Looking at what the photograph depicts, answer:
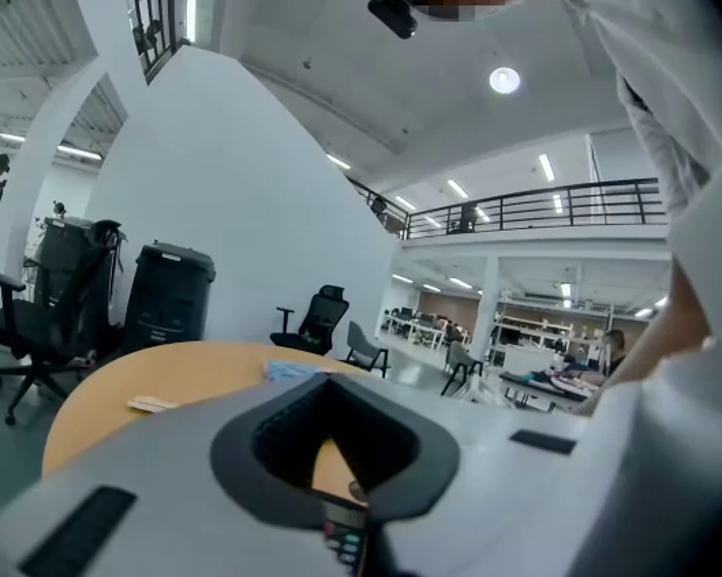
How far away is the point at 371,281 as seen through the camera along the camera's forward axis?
3.24m

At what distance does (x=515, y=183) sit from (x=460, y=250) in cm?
386.3

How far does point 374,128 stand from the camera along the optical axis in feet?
17.37

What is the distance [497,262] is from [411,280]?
4491 mm

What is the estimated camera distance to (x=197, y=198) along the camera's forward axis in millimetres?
1544

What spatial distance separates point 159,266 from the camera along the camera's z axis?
0.97m

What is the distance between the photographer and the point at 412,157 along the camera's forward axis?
579.7cm

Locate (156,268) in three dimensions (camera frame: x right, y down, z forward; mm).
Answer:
(-1342, -113, 967)

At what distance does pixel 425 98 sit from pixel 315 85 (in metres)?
2.86

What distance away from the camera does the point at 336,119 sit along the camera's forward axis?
5.01 meters

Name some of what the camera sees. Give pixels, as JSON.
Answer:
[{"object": "calculator", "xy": [344, 544]}]

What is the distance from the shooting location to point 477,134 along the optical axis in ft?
13.53

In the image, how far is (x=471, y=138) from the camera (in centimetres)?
427.2

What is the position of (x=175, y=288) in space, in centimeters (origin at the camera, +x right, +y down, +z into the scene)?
(-124.0, 2.2, 106.1)

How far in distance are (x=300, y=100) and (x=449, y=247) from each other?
5.70 metres

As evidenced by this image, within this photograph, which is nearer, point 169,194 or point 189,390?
point 189,390

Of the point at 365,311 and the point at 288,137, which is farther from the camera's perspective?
the point at 365,311

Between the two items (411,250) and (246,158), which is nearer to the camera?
(246,158)
